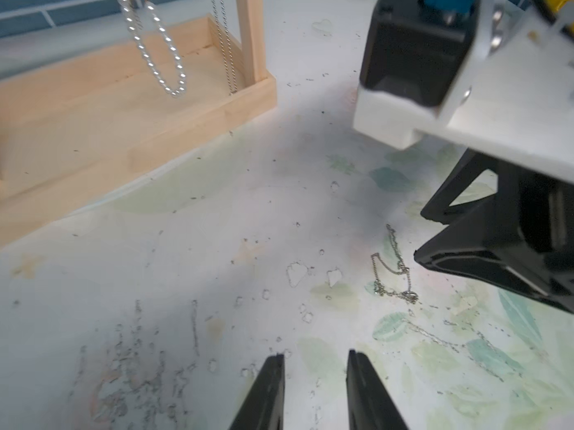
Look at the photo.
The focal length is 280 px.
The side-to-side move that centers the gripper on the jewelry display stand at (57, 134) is 27 cm to the left.
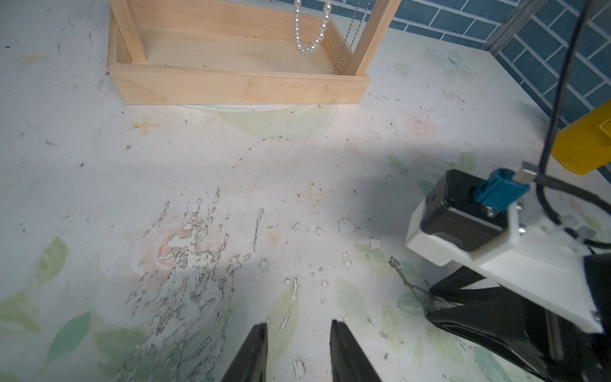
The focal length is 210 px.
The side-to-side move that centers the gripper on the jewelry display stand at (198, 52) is 13 cm to the left.
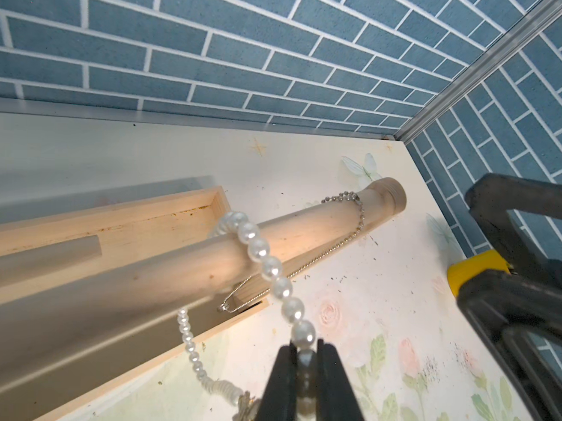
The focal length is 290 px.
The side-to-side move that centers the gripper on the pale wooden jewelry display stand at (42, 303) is 7 cm to the left.
